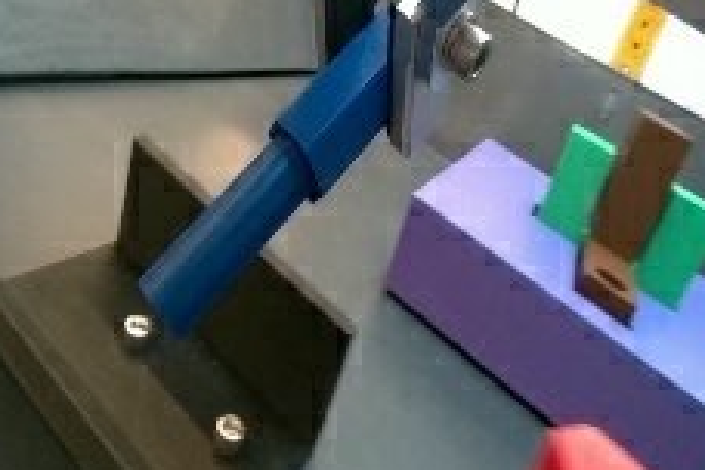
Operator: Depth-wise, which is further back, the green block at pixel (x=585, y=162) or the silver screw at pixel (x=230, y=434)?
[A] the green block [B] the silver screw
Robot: A
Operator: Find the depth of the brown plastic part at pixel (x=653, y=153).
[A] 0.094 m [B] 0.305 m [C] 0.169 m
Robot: B
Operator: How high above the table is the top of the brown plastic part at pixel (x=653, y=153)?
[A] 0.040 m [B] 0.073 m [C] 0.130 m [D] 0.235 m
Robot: C
